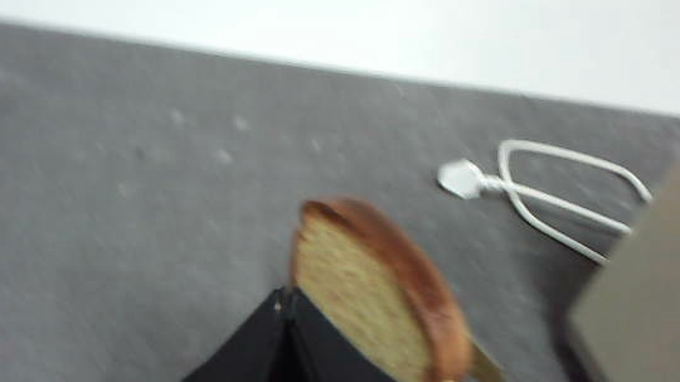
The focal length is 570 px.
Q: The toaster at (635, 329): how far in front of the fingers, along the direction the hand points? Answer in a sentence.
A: The forward distance from the fingertips along the gripper's pointing direction to the toaster at (635, 329) is 0.172 m.
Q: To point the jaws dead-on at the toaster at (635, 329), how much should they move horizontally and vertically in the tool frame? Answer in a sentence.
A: The planar move that aligns the end effector with the toaster at (635, 329) is 0.204 m to the right and 0.122 m down.
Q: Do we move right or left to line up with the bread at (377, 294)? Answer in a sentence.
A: To line up with the bread at (377, 294), the gripper must shift right.
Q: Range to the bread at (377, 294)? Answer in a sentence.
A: The bread at (377, 294) is at a depth of 0.235 m.
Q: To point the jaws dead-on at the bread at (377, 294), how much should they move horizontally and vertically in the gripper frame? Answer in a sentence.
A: To center the bread at (377, 294) on the tool axis, the gripper moves 0.037 m to the right and 0.050 m down.
